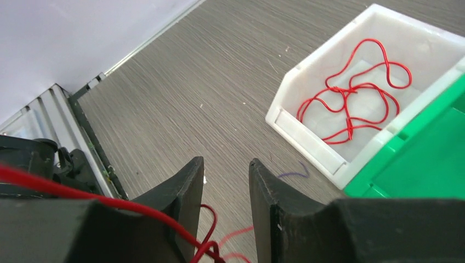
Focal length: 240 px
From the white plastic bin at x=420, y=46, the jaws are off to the left as seen in the photo.
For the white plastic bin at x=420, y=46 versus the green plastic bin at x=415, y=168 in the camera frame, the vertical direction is up.
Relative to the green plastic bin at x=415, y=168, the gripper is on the left.
